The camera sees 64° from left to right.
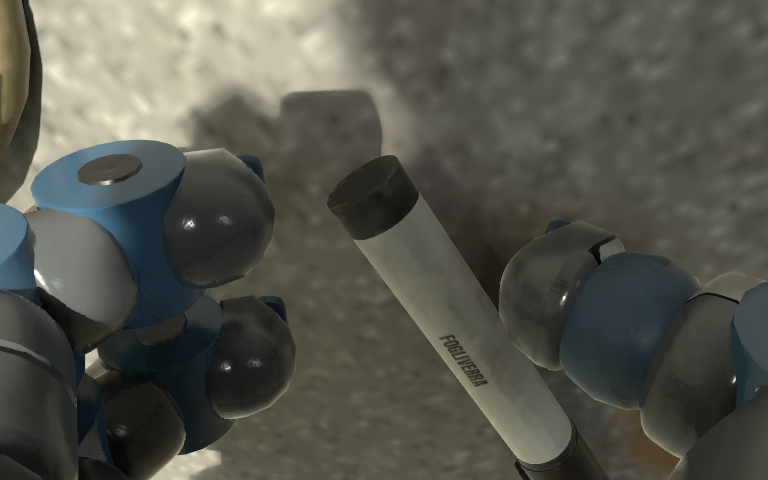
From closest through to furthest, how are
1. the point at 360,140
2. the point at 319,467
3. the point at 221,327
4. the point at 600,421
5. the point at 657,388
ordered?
the point at 657,388
the point at 221,327
the point at 360,140
the point at 600,421
the point at 319,467

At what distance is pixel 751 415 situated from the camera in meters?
0.066

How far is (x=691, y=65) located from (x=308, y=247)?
8.8 centimetres

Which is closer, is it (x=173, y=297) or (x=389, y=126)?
(x=173, y=297)

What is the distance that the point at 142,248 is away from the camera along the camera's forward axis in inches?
3.33

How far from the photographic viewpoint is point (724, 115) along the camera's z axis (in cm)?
11.6

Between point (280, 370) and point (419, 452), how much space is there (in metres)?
0.091

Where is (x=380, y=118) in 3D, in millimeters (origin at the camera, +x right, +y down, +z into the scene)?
(-1, -25, 124)

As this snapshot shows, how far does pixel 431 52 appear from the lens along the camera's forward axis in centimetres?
11.5

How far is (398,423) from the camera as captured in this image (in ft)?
0.578

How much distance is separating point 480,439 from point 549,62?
110 mm

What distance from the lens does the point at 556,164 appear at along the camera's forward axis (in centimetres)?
12.5

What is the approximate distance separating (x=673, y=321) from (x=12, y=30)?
122mm

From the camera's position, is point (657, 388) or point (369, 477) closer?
point (657, 388)

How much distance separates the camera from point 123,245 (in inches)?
3.27

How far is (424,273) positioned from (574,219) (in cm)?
3.6

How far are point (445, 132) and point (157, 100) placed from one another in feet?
0.196

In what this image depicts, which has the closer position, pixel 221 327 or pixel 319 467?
pixel 221 327

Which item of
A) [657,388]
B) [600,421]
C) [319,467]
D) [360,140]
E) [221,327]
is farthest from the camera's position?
[319,467]

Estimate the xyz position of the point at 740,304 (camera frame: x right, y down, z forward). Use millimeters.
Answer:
(46, 8, 79)

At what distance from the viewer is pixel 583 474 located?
6.17 inches

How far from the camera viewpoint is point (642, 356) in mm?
83

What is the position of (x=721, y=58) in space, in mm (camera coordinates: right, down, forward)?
(61, -33, 111)
